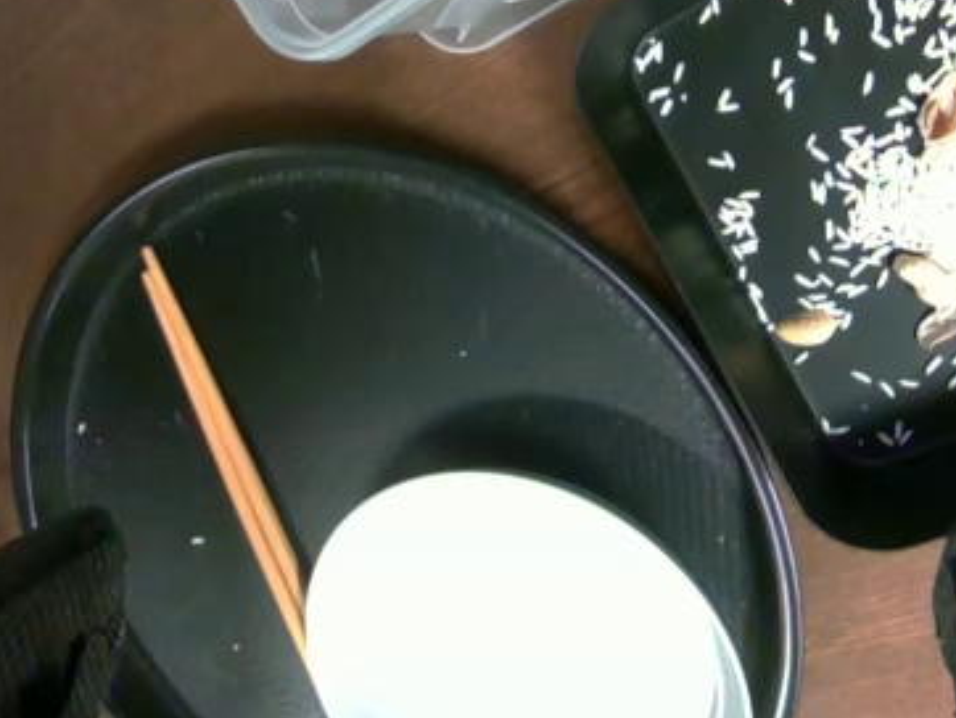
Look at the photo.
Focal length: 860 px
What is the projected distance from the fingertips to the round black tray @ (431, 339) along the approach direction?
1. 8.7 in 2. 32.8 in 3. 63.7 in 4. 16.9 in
1. 8.7 in
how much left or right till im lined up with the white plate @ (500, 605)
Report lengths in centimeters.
left by 1.2 cm
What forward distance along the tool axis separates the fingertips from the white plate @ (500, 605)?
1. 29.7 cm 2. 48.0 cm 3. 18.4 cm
3. 18.4 cm
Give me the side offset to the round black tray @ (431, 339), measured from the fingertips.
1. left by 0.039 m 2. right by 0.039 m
1. left by 0.039 m
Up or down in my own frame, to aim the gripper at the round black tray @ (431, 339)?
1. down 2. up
1. down
